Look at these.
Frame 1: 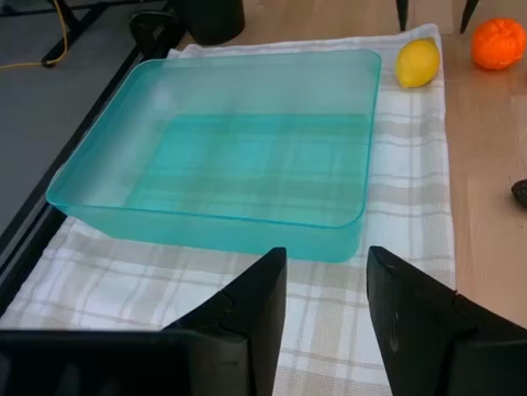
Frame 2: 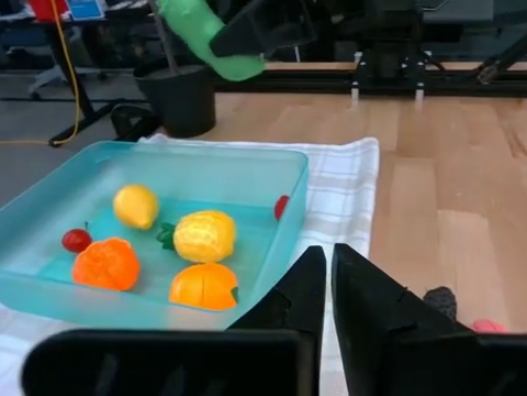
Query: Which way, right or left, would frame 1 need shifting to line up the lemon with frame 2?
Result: left
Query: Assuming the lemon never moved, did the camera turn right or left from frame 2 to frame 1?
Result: left
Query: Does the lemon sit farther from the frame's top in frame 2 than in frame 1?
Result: yes
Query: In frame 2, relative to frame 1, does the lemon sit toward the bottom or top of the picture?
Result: bottom
